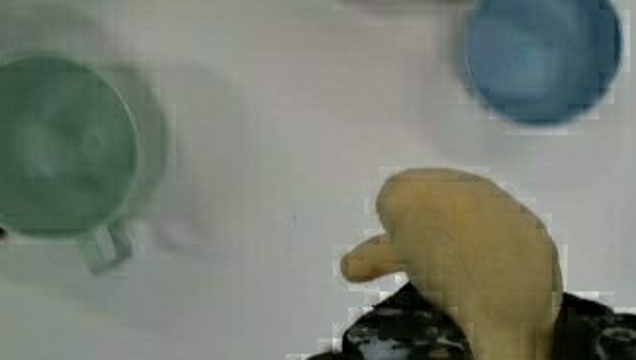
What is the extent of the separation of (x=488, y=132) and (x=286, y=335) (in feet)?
0.741

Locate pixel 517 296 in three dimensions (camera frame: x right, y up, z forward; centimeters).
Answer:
(5.2, -3.1, 15.5)

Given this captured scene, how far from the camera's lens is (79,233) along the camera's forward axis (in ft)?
1.544

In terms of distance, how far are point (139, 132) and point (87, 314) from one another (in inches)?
5.92

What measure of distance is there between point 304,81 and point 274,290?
6.63 inches

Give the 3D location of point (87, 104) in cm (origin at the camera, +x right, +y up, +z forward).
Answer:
(-18.2, 6.0, 49.7)

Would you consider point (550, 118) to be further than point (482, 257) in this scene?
Yes

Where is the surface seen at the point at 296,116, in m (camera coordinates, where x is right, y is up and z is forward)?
(-0.017, 0.051, 0.488)

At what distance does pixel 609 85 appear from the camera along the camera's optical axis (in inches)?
17.50

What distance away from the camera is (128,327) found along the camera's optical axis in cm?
48.9

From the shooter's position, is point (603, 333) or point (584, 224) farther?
point (584, 224)

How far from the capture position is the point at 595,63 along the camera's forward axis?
1.483 feet

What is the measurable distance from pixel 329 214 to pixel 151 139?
0.155m

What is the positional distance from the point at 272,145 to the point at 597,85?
25.6cm

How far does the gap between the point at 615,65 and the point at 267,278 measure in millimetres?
313

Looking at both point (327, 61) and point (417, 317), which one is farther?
point (327, 61)

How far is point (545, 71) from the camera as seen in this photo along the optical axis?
18.33 inches

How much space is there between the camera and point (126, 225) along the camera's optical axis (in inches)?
19.46

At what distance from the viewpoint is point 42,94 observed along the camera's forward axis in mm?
490

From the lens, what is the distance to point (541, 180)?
18.22 inches

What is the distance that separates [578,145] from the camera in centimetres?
46.3
